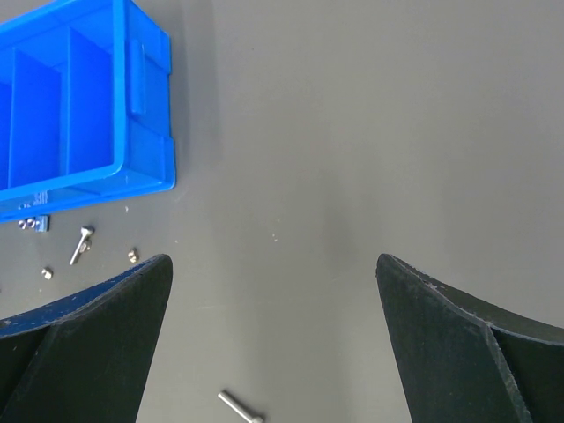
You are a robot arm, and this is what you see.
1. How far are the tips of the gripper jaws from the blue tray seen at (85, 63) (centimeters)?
roughly 37.1 cm
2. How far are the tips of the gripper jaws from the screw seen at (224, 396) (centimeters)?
roughly 23.3 cm
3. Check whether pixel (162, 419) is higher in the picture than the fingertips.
no
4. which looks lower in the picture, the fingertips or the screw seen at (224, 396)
the screw seen at (224, 396)
